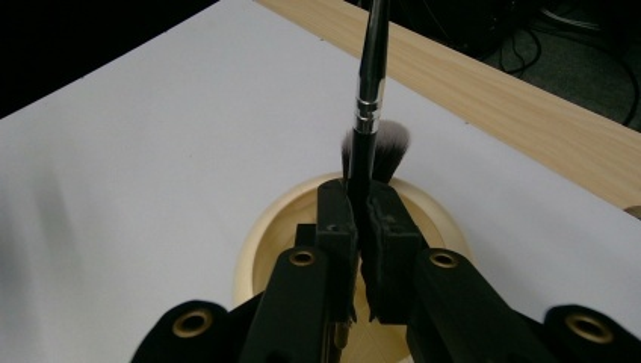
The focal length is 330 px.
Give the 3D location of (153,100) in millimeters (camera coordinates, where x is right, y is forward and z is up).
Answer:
(-192, 377, 93)

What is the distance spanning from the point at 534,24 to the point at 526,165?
5.014 ft

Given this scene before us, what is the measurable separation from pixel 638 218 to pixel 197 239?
332mm

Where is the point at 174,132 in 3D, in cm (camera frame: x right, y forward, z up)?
(-15.1, 34.1, 5.1)

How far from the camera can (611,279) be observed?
19.9 centimetres

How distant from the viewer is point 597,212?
0.22 meters

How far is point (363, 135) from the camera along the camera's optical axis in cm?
8.3

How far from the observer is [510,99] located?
32.0 cm

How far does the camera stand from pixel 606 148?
0.895 feet

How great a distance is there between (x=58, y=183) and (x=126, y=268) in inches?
5.66

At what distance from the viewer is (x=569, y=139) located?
28.4cm

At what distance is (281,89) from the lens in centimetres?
34.8

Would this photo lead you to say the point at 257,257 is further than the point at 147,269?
No

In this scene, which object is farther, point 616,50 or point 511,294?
point 616,50

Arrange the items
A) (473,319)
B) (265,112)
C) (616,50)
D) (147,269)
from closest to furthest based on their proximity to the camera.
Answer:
1. (473,319)
2. (147,269)
3. (265,112)
4. (616,50)

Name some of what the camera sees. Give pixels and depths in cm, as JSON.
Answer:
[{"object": "handle", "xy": [369, 74], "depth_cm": 7.4}]

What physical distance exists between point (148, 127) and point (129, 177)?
64mm

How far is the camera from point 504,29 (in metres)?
1.28
